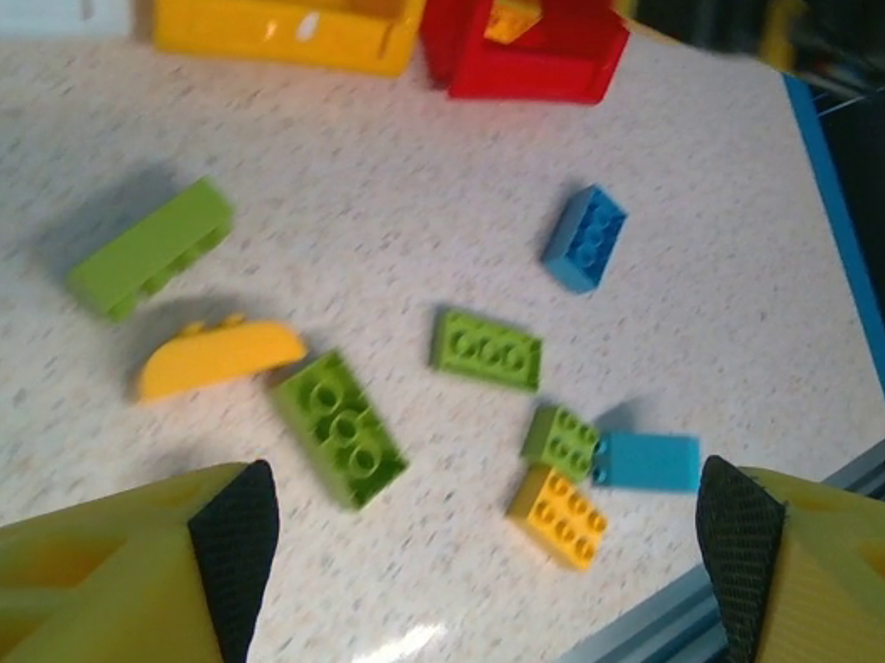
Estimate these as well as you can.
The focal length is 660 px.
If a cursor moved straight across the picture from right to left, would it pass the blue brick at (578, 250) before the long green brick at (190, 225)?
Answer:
Yes
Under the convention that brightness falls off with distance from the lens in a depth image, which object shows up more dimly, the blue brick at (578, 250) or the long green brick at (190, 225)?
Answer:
The blue brick
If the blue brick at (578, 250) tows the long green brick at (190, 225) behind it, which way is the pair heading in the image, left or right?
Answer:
Right
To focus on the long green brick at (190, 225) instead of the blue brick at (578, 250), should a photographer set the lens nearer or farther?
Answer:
Nearer
